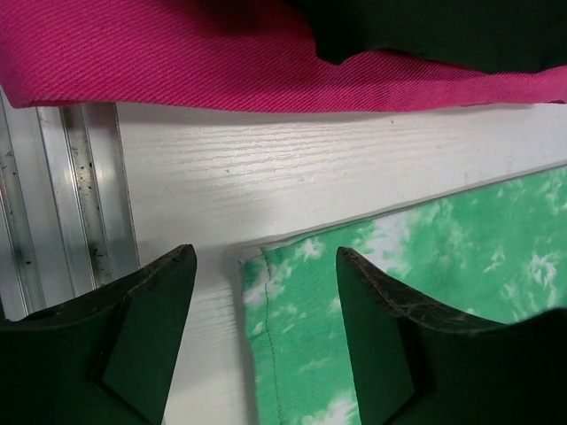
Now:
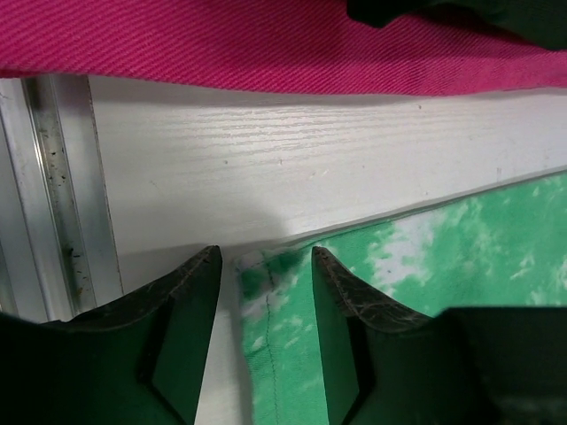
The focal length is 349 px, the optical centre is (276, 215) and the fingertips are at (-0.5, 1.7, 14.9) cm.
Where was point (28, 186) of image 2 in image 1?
[62, 194]
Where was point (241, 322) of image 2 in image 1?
[243, 308]
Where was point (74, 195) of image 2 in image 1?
[100, 202]
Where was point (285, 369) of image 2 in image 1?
[283, 352]
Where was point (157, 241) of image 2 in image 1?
[170, 239]
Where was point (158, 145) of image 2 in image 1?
[171, 158]
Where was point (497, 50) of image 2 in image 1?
[447, 74]
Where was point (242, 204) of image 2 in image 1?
[242, 206]
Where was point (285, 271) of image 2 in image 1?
[281, 263]
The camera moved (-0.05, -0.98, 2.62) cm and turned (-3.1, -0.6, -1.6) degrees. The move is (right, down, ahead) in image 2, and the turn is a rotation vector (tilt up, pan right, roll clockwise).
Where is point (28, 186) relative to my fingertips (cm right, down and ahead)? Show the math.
Match in image 1: (62, 194)
Lens distortion: small
Corrected for the turn = (62, 194) rotated by (3.1, 0.6, 1.6) degrees = (67, 169)
Parallax in x = 67 − 28 = 39 px
Pixels from centre = 67 − 276 = -209 px
Depth = (focal length × move right − pixels from centre × move ahead) ÷ parallax = (349 × (-0.05) − (-209) × 2.62) ÷ 39 = (-17.45 − (-547.58)) ÷ 39 = 530.13 ÷ 39 = 13.6 cm
Right of the camera ≈ -9.8 cm
Down from the camera ≈ -1.2 cm
Offset = (right, down, depth) − fingertips = (-9.8, -1.2, 13.6) − (-0.5, 1.7, 14.9) = (-9.3, -2.9, -1.3) cm
Between the fingers? no
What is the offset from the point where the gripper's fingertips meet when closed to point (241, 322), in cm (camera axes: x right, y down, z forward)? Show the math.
Match in image 1: (243, 308)
Lens distortion: small
Corrected for the turn = (243, 308) rotated by (3.1, 0.6, 1.6) degrees = (245, 287)
Parallax in y = 287 − 322 = -35 px
Pixels from centre = 287 − 215 = 72 px
Depth = (focal length × move down − pixels from centre × move ahead) ÷ parallax = (349 × (-0.98) − 72 × 2.62) ÷ (-35) = (-342.02 − 188.64) ÷ (-35) = -530.66 ÷ (-35) = 15.2 cm
Right of the camera = (x − centre x) × depth ÷ focal length = (241 − 276) × 15.2 ÷ 349 = -1.5 cm
Down from the camera = (y − centre y) × depth ÷ focal length = (322 − 215) × 15.2 ÷ 349 = 4.7 cm
Offset = (right, down, depth) − fingertips = (-1.5, 4.7, 15.2) − (-0.5, 1.7, 14.9) = (-1.0, 3.0, 0.3) cm
Between the fingers? no
